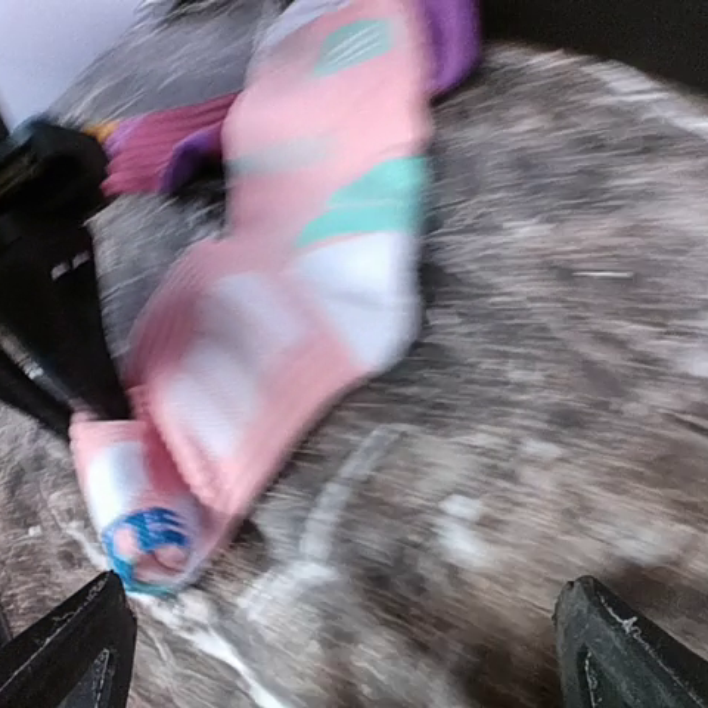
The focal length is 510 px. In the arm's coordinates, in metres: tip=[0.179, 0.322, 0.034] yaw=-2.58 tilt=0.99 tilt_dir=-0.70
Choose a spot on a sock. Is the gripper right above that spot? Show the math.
Sock: at (275, 317)
Where the gripper would land: (401, 606)
Gap right in the picture ~ -0.032 m
Gap up in the picture ~ 0.085 m
Picture right, in the arm's axes = (cos(yaw), sin(yaw)) = (cos(-2.58), sin(-2.58)) = (-0.846, -0.533)
Picture up, in the arm's axes = (-sin(yaw), cos(yaw)) = (0.533, -0.846)
Move = gap right * picture right + gap up * picture up = -0.032 * (-0.846, -0.533) + 0.085 * (0.533, -0.846) = (0.072, -0.055) m
Goal = tip + move = (0.179, 0.322) + (0.072, -0.055) = (0.251, 0.267) m
Distance to move = sqrt(0.072**2 + (-0.055)**2) = 0.091 m
Lined up (within 0.02 m)? 0.091 >= 0.02, so no
